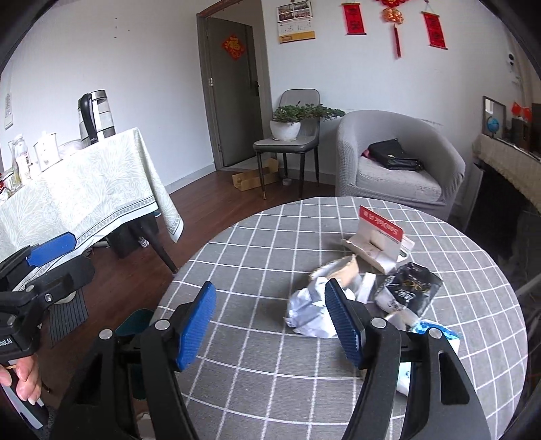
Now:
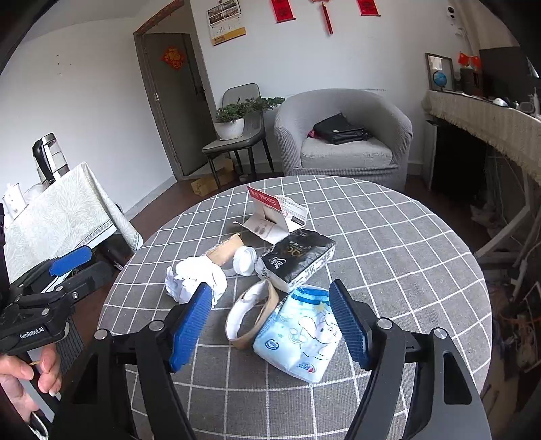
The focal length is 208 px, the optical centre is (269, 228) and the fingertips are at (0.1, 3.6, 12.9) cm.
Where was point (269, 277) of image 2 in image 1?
[400, 310]
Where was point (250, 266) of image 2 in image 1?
[370, 294]
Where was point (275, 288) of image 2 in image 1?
[403, 321]
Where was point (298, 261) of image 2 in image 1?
[423, 296]
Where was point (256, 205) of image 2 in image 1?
[363, 226]
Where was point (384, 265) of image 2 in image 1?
[469, 307]
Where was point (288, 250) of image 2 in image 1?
[410, 284]
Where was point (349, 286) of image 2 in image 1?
[449, 323]
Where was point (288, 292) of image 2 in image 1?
[411, 326]
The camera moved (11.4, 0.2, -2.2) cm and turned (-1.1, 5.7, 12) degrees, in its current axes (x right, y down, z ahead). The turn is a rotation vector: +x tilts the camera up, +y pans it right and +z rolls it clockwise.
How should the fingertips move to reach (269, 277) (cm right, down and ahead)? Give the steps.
In image 1: (400, 310)
Lens distortion: too large to triangulate
Estimated depth ≈ 18.3 cm
Right of the camera = (x − centre x) × depth / focal length = (269 − 269) × 18.3 / 208 = 0.0 cm
Down from the camera = (y − centre y) × depth / focal length = (277 − 228) × 18.3 / 208 = 4.3 cm
From the fingertips = (right, down, depth) − fingertips = (0.0, 4.3, 18.3) − (0.1, 3.6, 12.9) = (-0.1, 0.7, 5.4) cm
Between the fingers? no
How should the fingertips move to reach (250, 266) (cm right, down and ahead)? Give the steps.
In image 1: (370, 294)
Lens distortion: too large to triangulate
Estimated depth ≈ 21.6 cm
Right of the camera ≈ -2.1 cm
Down from the camera ≈ 4.1 cm
From the fingertips = (right, down, depth) − fingertips = (-2.1, 4.1, 21.6) − (0.1, 3.6, 12.9) = (-2.2, 0.5, 8.7) cm
Between the fingers? no
